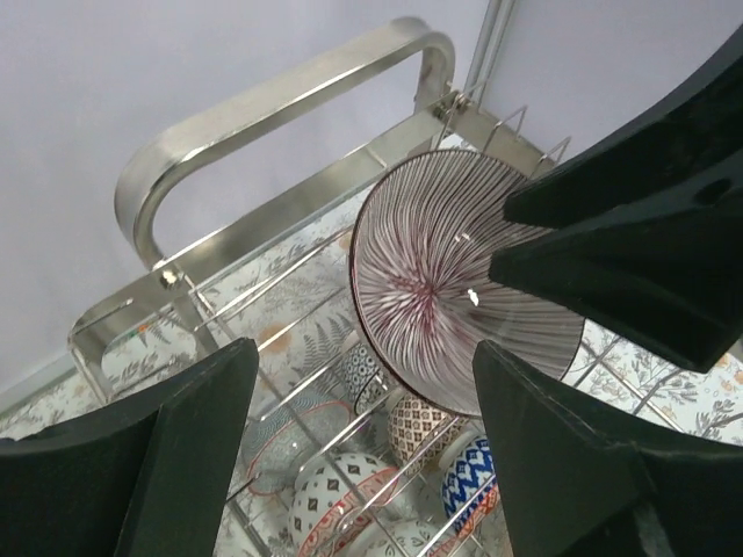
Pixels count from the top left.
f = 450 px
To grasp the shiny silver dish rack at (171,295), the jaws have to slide left.
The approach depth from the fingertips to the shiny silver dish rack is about 5.5 cm.
